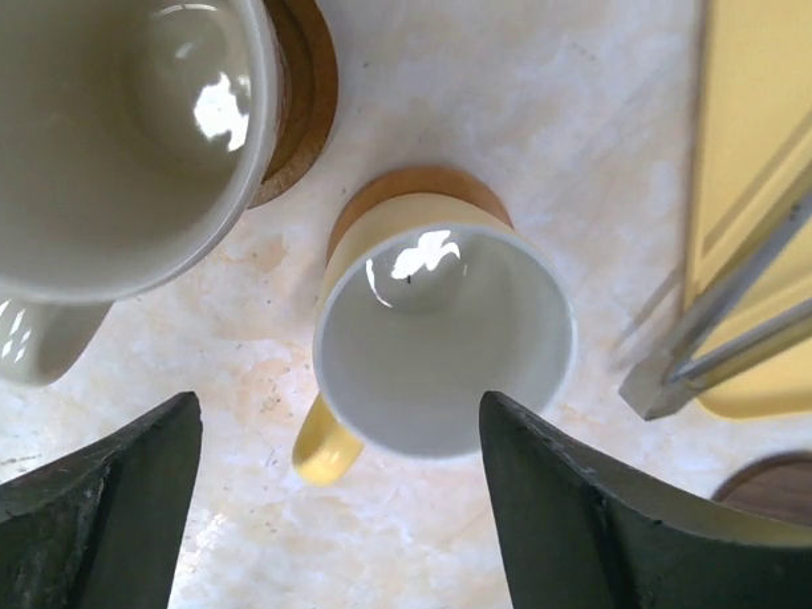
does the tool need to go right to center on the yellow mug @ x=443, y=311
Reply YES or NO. YES
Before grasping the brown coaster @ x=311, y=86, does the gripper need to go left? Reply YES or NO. YES
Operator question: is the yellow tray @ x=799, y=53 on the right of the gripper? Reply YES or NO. YES
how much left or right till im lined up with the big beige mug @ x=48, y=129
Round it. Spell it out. three inches to the left
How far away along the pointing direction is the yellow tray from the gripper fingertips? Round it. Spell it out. six inches
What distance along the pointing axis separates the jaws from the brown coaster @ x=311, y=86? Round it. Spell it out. six inches
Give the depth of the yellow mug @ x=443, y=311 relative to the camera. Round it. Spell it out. eleven inches
